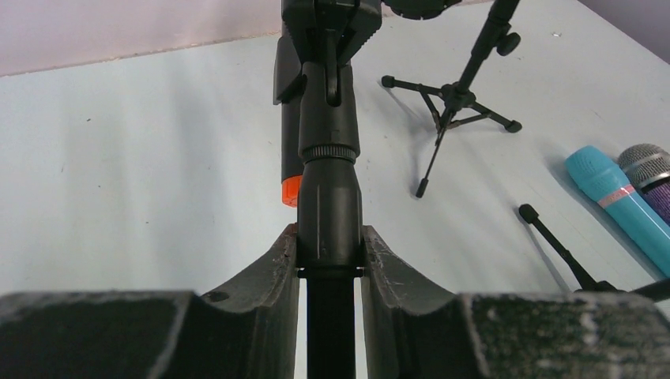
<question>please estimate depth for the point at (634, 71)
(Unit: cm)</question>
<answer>approx. 57.9cm</answer>
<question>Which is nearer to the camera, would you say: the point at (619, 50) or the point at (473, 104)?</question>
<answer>the point at (473, 104)</answer>
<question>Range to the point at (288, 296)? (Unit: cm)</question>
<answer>approx. 8.6cm</answer>
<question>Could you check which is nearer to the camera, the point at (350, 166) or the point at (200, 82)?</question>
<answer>the point at (350, 166)</answer>
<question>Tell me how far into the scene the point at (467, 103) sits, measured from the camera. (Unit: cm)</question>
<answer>approx. 39.9cm</answer>
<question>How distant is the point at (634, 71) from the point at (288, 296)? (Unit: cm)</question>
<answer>approx. 75.4cm</answer>
